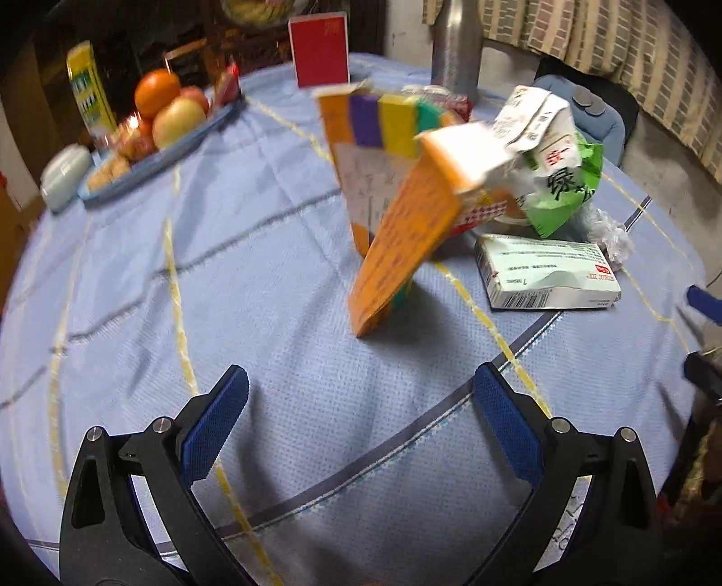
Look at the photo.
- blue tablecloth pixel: (270, 270)
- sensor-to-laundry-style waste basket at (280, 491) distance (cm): not found
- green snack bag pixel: (564, 189)
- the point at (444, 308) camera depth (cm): 14.5
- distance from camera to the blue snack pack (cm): no blue snack pack visible
